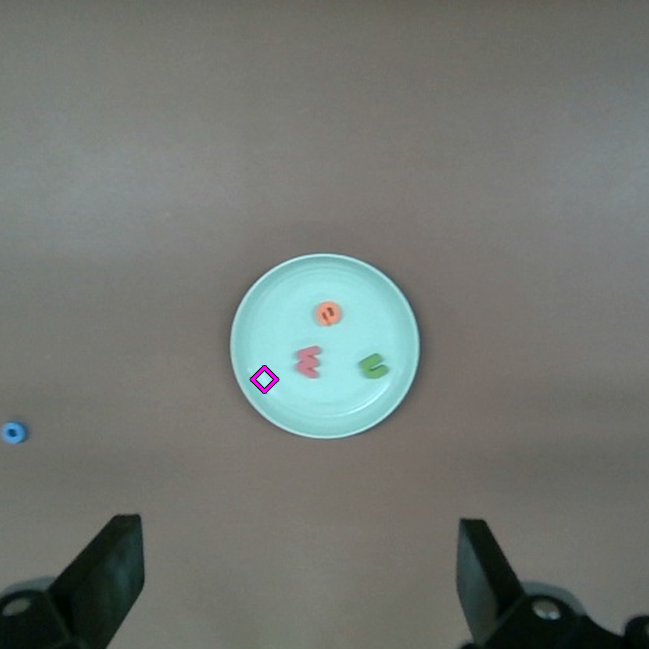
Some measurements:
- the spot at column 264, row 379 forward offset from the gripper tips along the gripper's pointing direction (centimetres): 43
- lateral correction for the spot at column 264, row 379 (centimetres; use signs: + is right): -7
